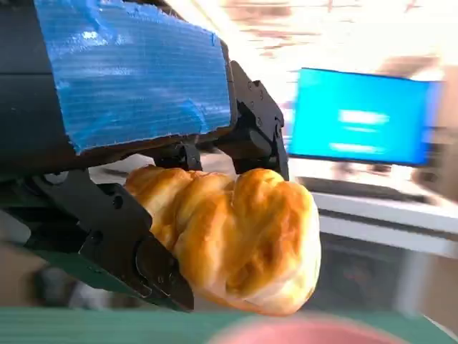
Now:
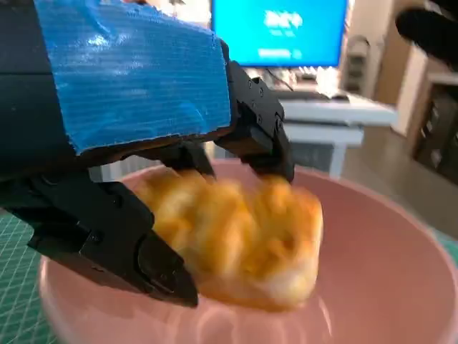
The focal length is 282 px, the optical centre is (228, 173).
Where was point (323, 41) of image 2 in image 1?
[399, 139]
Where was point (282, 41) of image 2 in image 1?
[357, 137]
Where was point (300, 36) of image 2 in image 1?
[376, 132]
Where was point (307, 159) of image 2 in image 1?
[376, 260]
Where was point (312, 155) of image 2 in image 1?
[382, 257]
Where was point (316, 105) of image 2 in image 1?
[391, 206]
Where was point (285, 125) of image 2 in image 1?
[355, 223]
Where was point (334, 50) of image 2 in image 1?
[412, 149]
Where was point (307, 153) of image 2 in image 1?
[377, 253]
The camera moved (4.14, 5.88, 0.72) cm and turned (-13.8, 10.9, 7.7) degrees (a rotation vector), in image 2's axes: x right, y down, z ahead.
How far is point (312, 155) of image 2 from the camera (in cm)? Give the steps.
In image 1: (382, 257)
Lens distortion: small
With the camera's turn undone = (382, 257) rotated by (13.8, -10.9, -7.7) degrees = (319, 168)
Shift in y = 168 - 155 = 13 px
Pixels from centre = 168 - 173 = -5 px
Depth = (focal length × move down - pixels from centre × move ahead) / shift = (282 × 5.88 - (-5) × 0.72) / 13 = (1658.16 - (-3.6)) / 13 = 1661.76 / 13 = 127.8 cm
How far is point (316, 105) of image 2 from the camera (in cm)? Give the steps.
In image 1: (391, 206)
Lens distortion: small
With the camera's turn undone = (391, 206) rotated by (13.8, -10.9, -7.7) degrees = (325, 121)
Shift in y = 121 - 105 = 16 px
Pixels from centre = 121 - 173 = -52 px
Depth = (focal length × move down - pixels from centre × move ahead) / shift = (282 × 5.88 - (-52) × 0.72) / 16 = (1658.16 - (-37.44)) / 16 = 1695.6 / 16 = 106.0 cm
